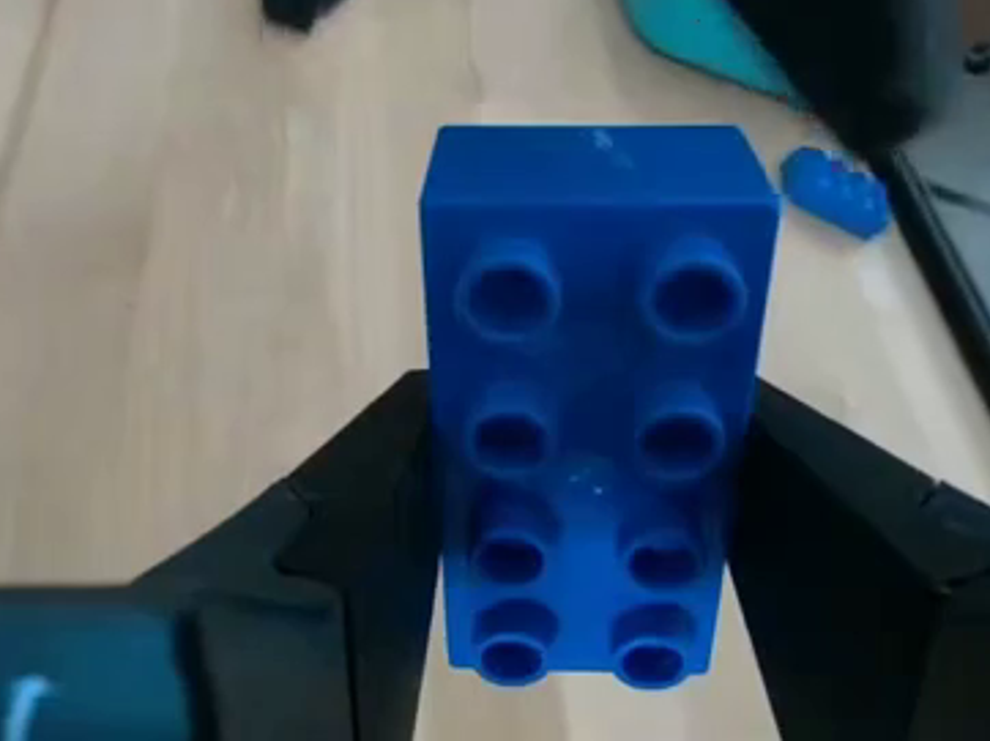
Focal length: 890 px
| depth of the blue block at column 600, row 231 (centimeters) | 8 |
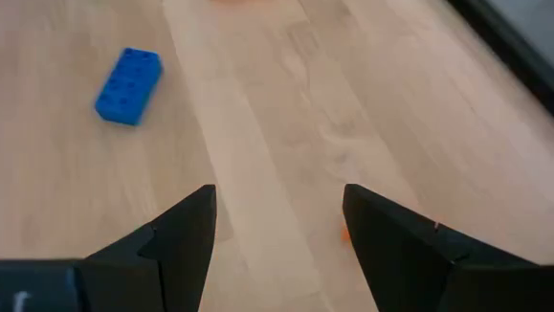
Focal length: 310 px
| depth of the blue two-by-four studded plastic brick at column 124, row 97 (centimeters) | 24 |
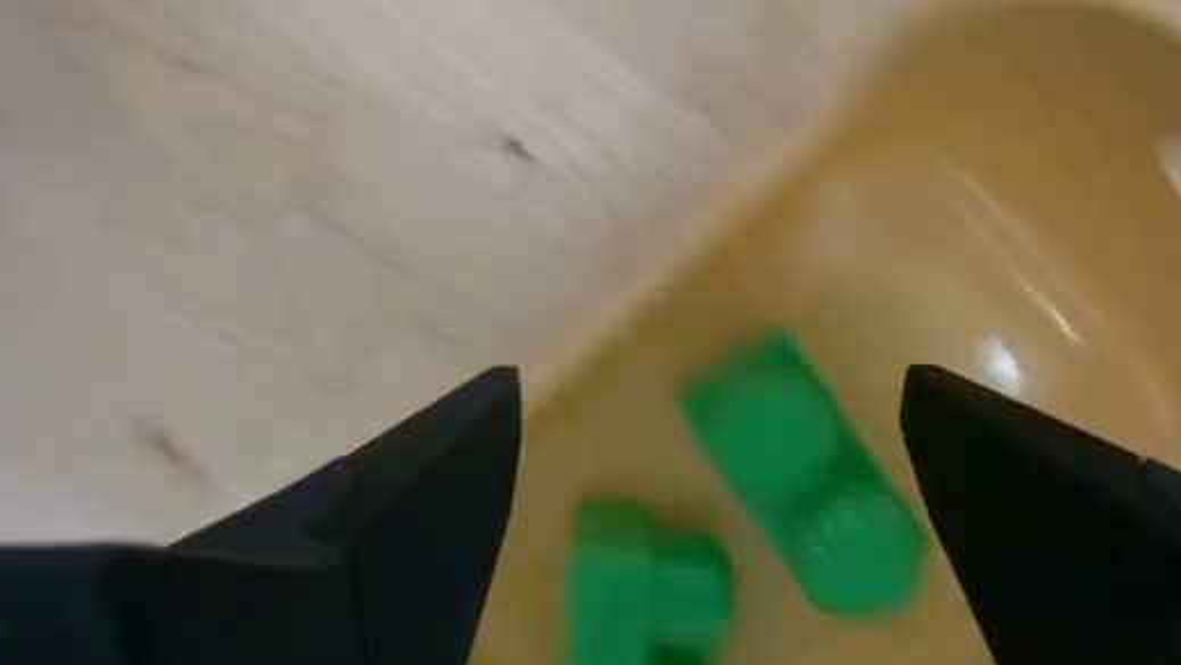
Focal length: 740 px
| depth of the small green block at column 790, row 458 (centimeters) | 15 |
